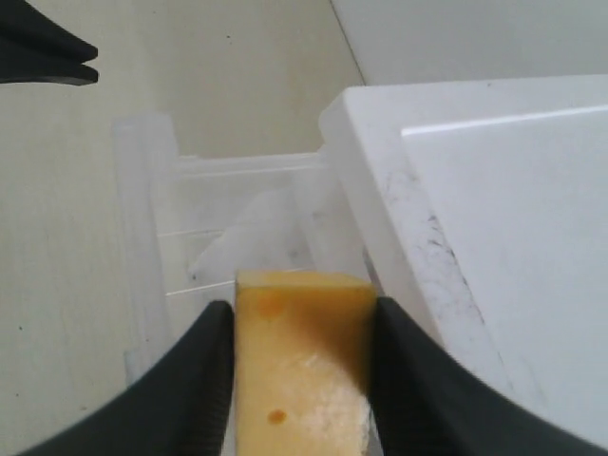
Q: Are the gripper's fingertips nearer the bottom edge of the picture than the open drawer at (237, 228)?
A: Yes.
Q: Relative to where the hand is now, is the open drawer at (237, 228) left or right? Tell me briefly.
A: Easy: left.
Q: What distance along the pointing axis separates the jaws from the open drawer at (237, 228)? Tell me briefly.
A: 25.6 centimeters from the fingertips.
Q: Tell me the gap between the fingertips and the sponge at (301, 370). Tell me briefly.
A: Around 1.4 centimeters to the sponge at (301, 370).
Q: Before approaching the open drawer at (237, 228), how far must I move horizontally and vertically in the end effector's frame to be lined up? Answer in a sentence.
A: It's 4.9 centimeters to the left and 8.0 centimeters down in the gripper's frame.
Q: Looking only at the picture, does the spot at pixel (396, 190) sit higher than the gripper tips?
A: Yes.
